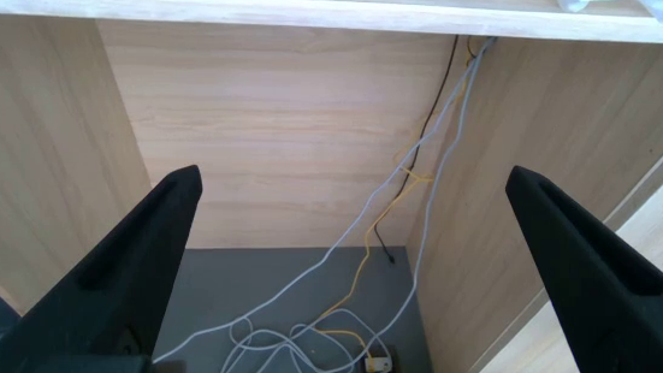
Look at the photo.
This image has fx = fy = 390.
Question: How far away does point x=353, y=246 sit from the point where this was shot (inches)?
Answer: 48.2 in

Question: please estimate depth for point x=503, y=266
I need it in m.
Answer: 0.712 m

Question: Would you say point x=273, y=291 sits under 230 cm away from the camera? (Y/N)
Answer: Y

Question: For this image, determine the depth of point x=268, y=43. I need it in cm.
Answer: 77.1 cm

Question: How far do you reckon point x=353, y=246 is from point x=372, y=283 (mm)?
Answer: 130 mm

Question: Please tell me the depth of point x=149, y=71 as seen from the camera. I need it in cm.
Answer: 79.6 cm

